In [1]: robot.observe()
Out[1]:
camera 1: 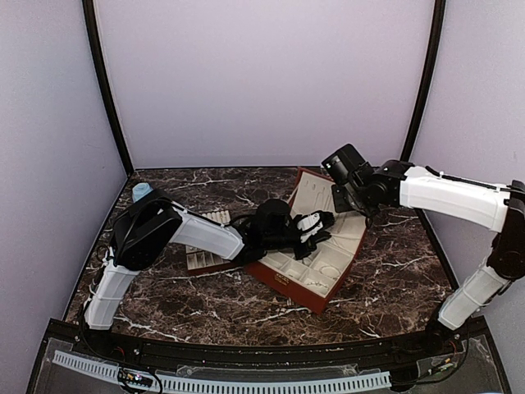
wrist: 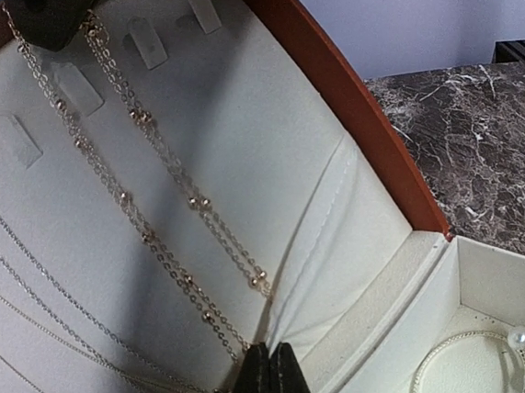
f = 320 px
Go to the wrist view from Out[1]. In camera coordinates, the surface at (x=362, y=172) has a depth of 12 centimetres.
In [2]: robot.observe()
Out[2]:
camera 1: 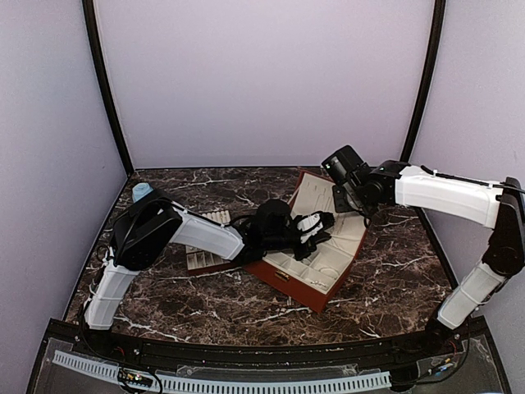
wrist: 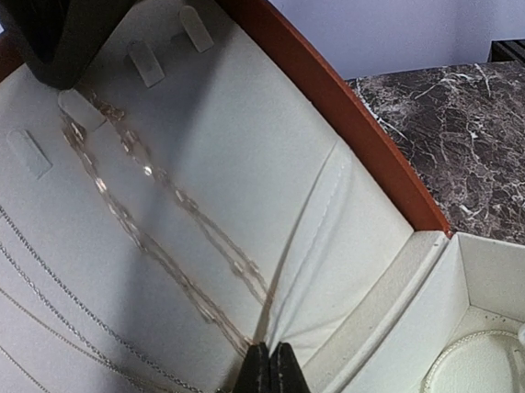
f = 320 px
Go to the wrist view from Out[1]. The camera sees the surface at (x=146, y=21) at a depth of 9 centimetres.
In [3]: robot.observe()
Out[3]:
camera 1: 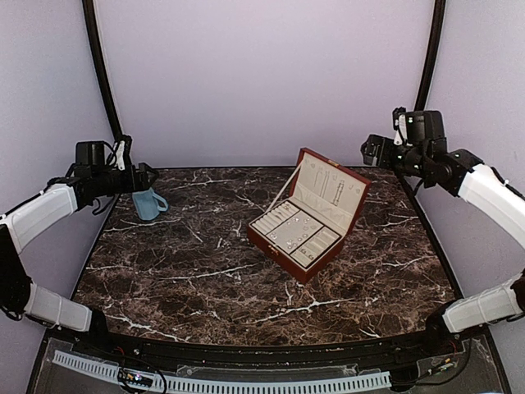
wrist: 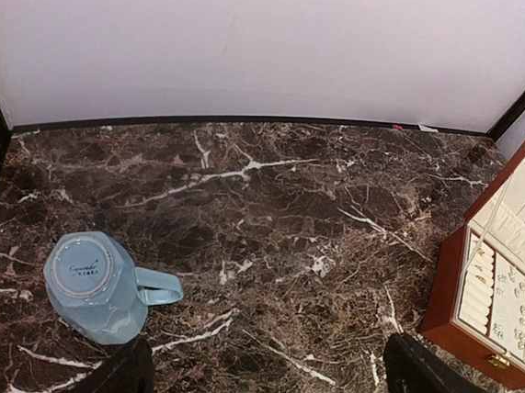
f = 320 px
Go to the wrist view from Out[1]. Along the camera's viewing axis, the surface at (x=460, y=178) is 22 centimetres out.
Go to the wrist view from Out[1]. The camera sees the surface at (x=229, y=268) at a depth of 10 centimetres.
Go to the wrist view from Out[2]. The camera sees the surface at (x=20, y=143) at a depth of 8 centimetres.
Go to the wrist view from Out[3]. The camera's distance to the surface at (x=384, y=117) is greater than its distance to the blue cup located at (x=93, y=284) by 41 centimetres.
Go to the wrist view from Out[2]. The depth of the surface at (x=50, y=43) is 7 centimetres.
